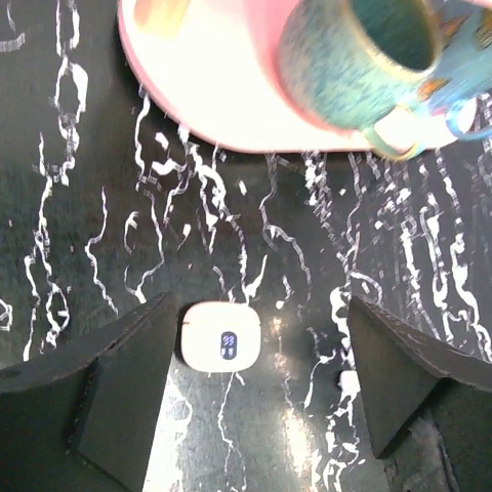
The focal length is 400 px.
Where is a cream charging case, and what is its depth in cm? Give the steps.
Position in the image: (220, 332)
Edge pixels: (220, 301), (220, 371)
Apparent size = 371 − 301 = 70 px
Actual size ≈ 4.4 cm
Distance = focal length × actual size / apparent size = 400 × 4.4 / 70 = 25.1 cm
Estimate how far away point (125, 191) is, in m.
0.269
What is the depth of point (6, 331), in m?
0.219
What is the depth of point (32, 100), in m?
0.252
